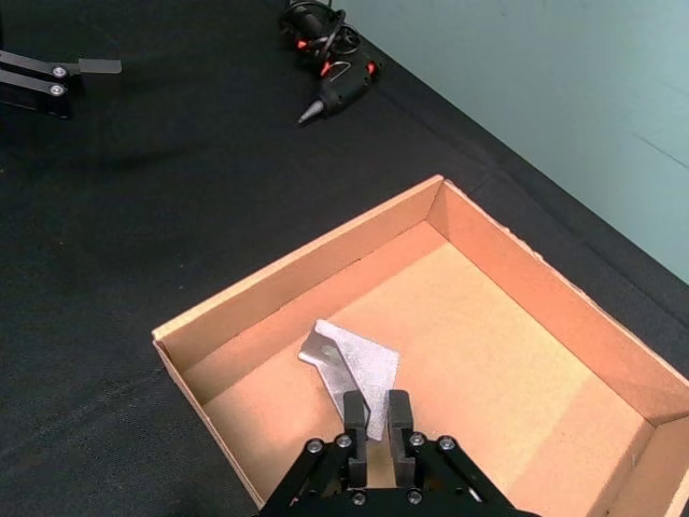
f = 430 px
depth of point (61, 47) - 14.2 in
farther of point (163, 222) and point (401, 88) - Point (401, 88)
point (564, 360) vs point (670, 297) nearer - Point (564, 360)
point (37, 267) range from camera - 9.3 in
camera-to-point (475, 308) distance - 10.7 in
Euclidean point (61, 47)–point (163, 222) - 8.8 in
